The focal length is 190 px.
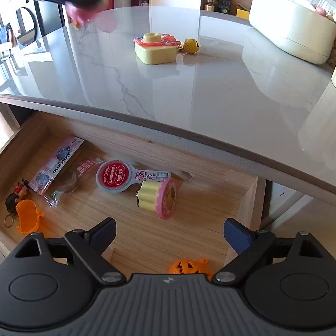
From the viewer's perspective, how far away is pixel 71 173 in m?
0.299

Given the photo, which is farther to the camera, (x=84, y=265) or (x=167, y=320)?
(x=84, y=265)

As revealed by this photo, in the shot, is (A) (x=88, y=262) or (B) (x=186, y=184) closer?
(A) (x=88, y=262)

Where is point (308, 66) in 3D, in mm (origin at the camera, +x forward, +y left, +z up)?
(217, -227, 168)

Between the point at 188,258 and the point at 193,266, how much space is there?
0.076ft

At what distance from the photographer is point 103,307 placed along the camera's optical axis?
39 mm

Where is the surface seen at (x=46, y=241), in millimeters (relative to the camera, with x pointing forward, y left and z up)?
(72, 57, -34)

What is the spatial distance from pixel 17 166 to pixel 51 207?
0.396ft

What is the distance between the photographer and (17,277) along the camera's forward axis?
0.137 ft

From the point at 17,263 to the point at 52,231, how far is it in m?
0.244

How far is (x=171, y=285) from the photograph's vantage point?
51mm

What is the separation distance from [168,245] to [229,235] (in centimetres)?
15.0

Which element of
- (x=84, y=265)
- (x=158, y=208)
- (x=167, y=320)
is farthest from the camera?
(x=158, y=208)

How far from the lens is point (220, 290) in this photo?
1.88 inches

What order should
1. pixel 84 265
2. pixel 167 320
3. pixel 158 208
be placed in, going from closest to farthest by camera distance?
pixel 167 320 < pixel 84 265 < pixel 158 208

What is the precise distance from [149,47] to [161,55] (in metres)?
0.015

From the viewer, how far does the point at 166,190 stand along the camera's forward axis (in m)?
0.250

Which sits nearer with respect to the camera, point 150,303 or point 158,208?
point 150,303

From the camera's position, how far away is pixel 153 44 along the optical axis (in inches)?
6.63

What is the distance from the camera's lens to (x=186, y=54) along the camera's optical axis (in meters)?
0.197

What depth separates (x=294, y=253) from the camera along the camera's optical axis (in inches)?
2.43

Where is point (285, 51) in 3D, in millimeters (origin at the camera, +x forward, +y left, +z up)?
(240, -202, 202)

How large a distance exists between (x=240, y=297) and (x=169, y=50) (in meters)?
0.202
